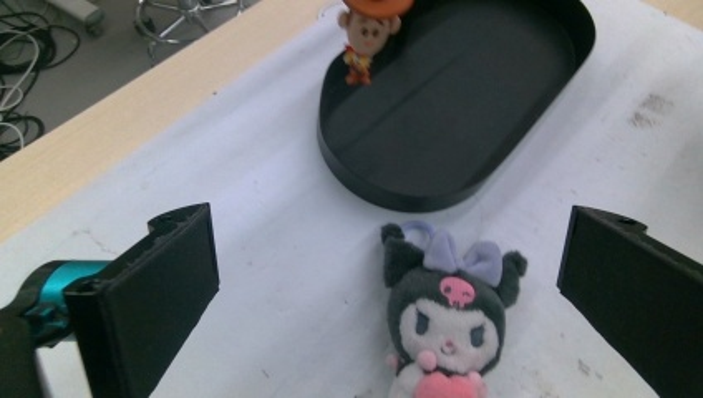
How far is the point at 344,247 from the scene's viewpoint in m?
0.255

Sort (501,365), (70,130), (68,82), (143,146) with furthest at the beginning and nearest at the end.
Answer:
(68,82) > (70,130) > (143,146) > (501,365)

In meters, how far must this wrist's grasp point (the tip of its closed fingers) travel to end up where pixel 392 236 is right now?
0.124

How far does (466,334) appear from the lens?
7.31 inches

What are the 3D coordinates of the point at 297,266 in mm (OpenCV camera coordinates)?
(-37, 46, 248)

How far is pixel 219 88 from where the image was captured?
0.310 metres

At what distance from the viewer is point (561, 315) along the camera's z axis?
0.241 meters

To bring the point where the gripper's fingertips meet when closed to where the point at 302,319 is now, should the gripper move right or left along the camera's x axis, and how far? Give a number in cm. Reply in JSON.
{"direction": "left", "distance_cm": 4.1}

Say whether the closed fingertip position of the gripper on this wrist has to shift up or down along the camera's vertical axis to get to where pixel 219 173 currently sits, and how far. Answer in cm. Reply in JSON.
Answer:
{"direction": "up", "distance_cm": 2.7}

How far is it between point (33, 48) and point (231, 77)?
1258mm

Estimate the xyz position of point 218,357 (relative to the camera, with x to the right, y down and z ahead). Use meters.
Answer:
(-0.083, 0.098, 0.221)

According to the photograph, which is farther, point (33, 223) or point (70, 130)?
point (70, 130)

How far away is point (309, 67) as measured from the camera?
0.325 metres

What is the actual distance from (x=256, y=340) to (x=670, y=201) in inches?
13.04

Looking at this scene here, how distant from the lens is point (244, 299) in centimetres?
23.7

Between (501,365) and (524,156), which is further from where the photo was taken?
(524,156)

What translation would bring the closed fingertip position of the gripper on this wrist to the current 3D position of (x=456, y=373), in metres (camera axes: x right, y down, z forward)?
(0.044, 0.082, 0.071)

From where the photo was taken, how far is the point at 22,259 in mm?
241

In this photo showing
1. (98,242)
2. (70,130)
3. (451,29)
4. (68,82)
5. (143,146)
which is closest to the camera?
(98,242)

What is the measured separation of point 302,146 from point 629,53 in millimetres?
338

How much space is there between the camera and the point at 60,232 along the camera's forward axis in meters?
0.250

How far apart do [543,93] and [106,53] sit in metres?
1.337

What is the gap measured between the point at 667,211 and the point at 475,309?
20.9cm

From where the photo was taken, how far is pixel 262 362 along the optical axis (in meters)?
0.221

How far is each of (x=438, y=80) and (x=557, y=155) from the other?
0.120 m

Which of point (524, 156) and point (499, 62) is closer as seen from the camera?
point (524, 156)

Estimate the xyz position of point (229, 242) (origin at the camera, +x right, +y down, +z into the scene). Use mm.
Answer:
(-86, 31, 253)
